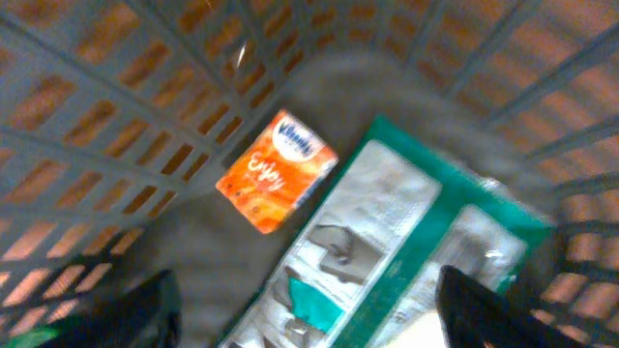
how far is it point (599, 53) to point (542, 234)
Report lengths in cm. Leave out the unit.
12.5

Which one is more distant from the lens: point (492, 237) or point (59, 127)?
point (492, 237)

Which has more distance from the camera: point (599, 53) or point (229, 257)?
point (229, 257)

